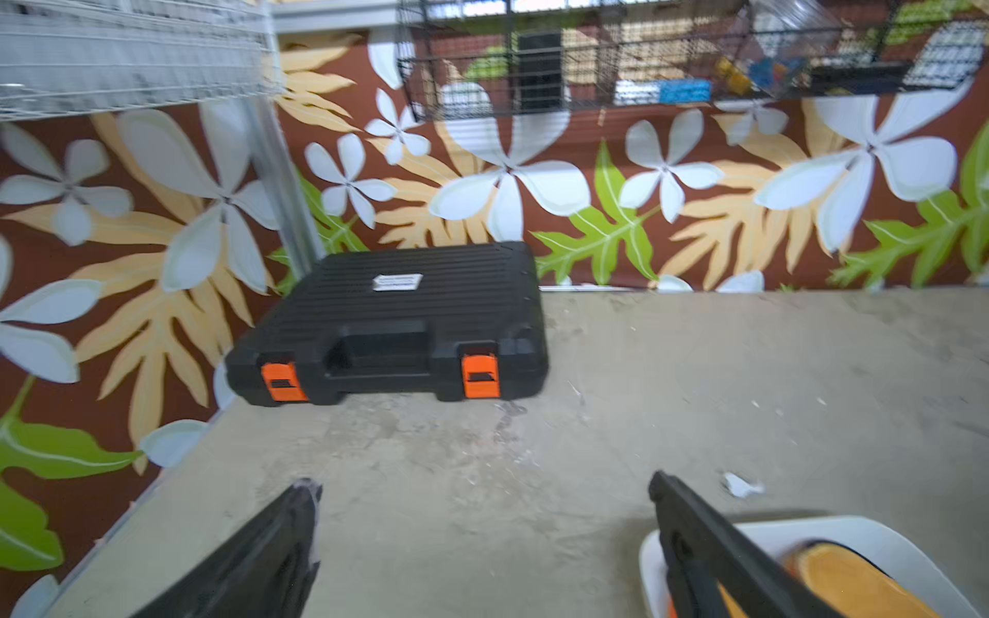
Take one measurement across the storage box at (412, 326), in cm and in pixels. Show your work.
Real size ≈ 34.7 cm
Edge pixels: (241, 338), (542, 318)
Size in the image = √((542 − 241)² + (338 − 318)²) = 302 px
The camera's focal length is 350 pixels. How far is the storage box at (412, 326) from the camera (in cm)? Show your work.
Depth = focal length × real size / size in the image = 350 × 34.7 / 302 = 40.2 cm
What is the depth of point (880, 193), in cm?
50.6
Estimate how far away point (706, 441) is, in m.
0.353
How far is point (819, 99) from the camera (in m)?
0.461
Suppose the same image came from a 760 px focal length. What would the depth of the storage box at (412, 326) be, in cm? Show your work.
Depth = focal length × real size / size in the image = 760 × 34.7 / 302 = 87.3 cm
